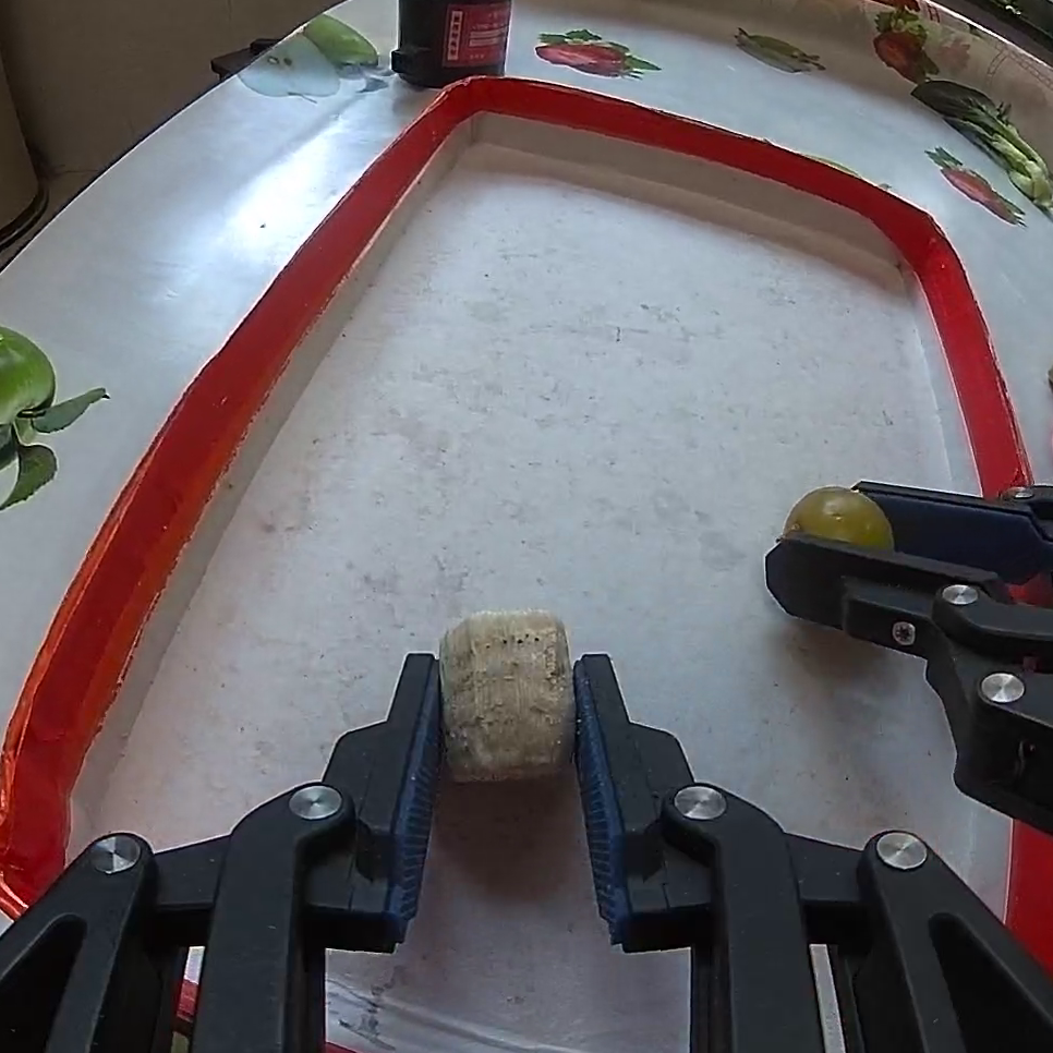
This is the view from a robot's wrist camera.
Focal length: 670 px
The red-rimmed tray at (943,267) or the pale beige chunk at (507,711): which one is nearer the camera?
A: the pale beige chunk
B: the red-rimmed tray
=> A
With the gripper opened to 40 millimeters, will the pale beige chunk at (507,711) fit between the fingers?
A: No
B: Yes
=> B
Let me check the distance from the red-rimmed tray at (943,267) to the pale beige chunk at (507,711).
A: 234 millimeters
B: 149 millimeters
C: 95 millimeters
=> A
